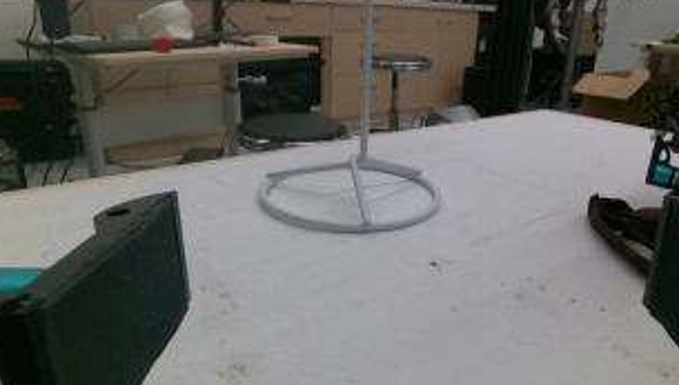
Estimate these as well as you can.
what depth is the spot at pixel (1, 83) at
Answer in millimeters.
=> 2051 mm.
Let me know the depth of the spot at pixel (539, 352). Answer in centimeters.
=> Maybe 20.9 cm.
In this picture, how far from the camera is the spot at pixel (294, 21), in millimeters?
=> Maybe 2281 mm.
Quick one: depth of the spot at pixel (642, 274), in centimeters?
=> Approximately 27.6 cm.
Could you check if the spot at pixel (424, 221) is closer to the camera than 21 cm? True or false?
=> false
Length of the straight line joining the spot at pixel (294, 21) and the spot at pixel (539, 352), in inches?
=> Around 89.3 in.
